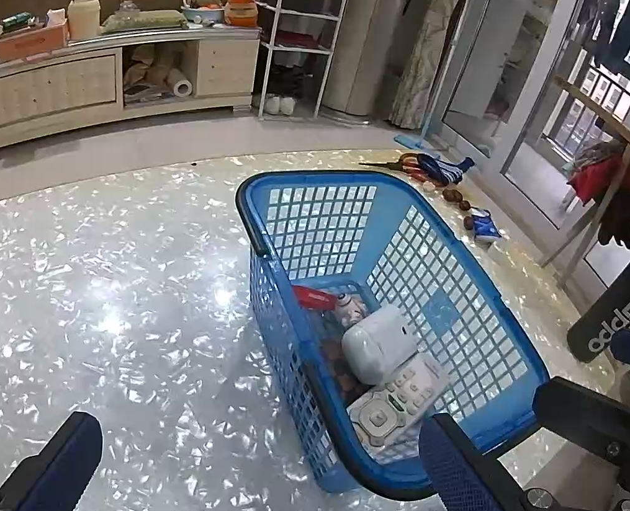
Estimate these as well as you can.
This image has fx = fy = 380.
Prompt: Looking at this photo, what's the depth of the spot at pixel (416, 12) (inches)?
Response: approx. 65.9 inches

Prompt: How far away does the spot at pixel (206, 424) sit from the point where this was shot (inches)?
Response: approx. 11.3 inches

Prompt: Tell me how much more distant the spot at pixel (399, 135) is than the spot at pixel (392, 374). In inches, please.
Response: approx. 66.6 inches

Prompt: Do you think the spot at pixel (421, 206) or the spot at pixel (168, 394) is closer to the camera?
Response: the spot at pixel (168, 394)

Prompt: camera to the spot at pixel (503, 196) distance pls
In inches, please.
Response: approx. 72.2 inches

